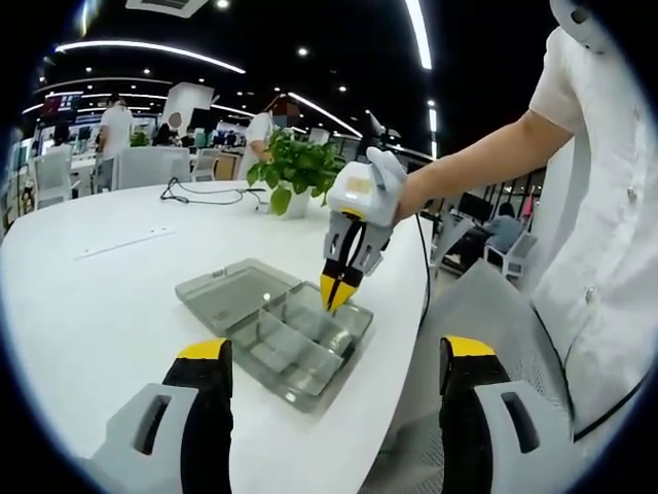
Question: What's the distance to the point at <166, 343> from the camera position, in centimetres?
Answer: About 18.3 centimetres

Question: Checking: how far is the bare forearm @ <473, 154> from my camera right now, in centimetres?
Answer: About 23.6 centimetres

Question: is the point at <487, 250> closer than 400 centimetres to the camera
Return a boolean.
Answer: True

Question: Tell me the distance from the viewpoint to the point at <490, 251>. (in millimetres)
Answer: About 1956 millimetres

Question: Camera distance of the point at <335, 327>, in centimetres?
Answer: About 30.6 centimetres

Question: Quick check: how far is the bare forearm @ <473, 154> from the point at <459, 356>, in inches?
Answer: About 10.7 inches

